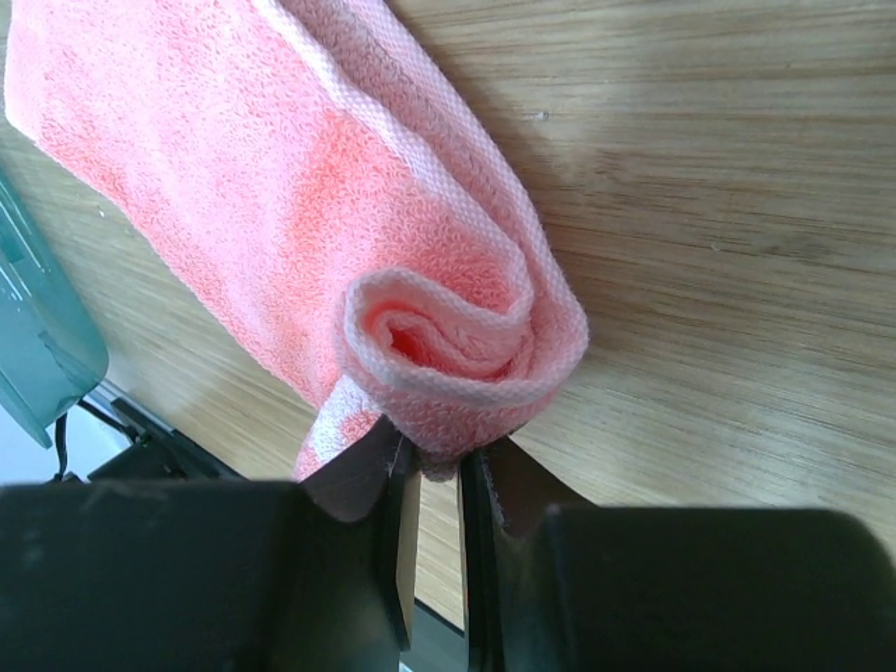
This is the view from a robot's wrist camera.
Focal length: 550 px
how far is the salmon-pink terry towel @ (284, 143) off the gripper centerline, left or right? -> 1.5 inches to the left
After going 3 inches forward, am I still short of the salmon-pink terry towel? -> no
